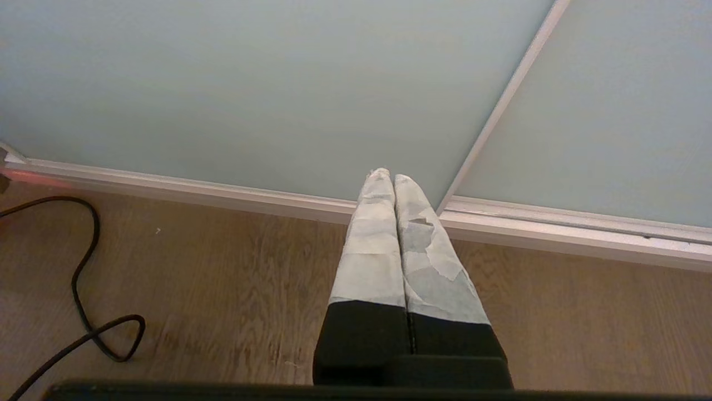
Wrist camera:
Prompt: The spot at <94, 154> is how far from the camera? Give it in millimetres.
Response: Approx. 689 millimetres.

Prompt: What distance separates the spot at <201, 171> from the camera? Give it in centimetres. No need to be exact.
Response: Approx. 70 centimetres.

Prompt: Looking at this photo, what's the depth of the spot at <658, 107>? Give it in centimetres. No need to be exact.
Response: Approx. 43 centimetres.

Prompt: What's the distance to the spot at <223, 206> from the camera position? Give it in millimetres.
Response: Approx. 754 millimetres.

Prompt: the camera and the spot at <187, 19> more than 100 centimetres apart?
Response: No.

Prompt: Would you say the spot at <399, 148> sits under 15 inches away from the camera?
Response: No.

